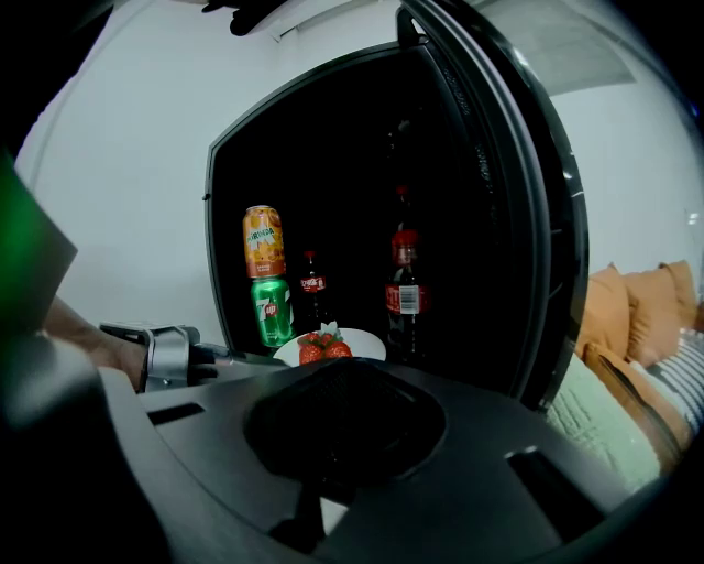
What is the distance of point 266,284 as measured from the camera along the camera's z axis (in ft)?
0.73

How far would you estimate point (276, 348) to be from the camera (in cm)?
23.8

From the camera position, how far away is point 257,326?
237 mm

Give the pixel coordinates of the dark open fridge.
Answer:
[331,166]

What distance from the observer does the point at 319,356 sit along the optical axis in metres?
0.18
